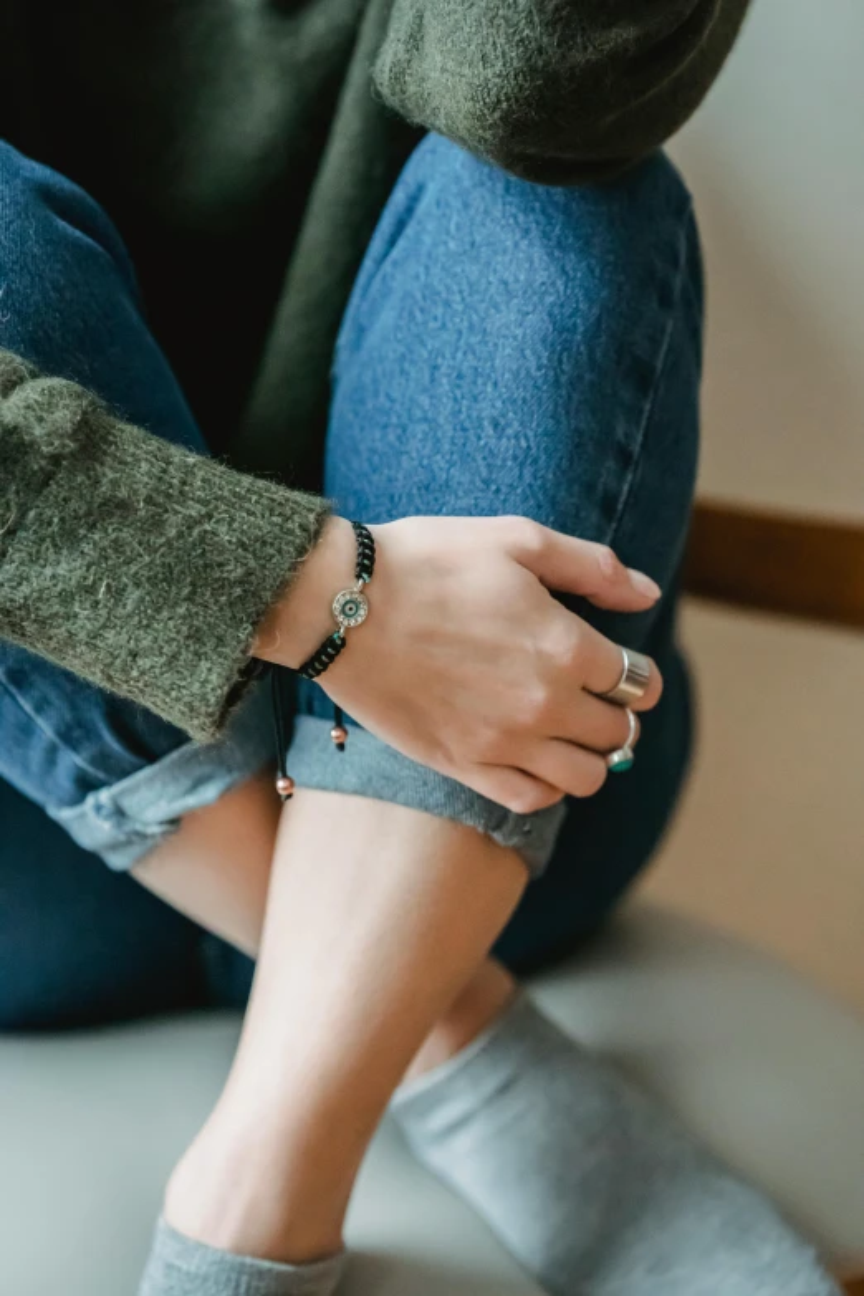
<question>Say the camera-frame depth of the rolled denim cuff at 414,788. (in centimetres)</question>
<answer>67.9 cm.</answer>
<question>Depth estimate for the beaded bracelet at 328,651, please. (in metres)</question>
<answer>0.656 m.</answer>
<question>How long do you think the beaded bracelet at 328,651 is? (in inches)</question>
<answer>4.0 in.</answer>
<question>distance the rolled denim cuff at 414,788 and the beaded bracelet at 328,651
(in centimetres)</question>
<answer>6.6 cm.</answer>
